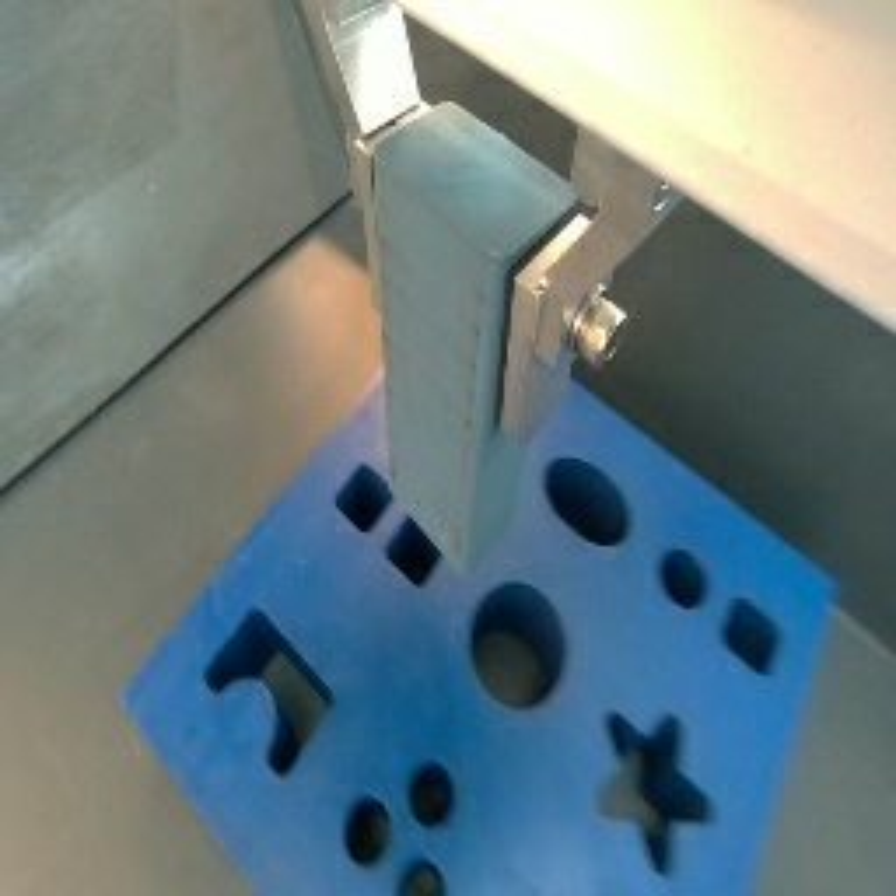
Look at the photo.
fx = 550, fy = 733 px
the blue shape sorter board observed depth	9.0 inches
